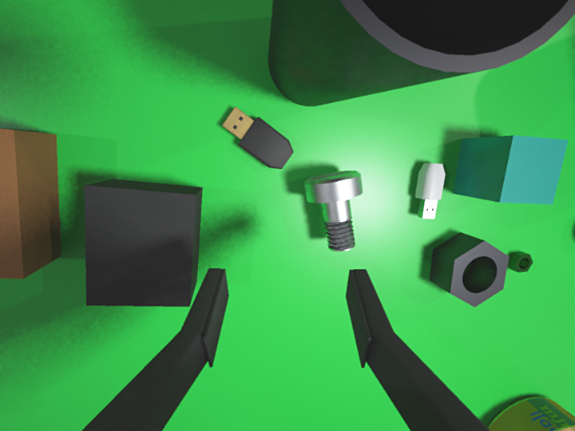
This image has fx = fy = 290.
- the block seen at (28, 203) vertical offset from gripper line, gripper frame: 19 mm up
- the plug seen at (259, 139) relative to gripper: 15 mm left, 35 mm up and 69 mm forward
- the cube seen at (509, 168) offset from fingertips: 116 mm right, 22 mm up and 61 mm forward
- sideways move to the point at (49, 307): 129 mm left
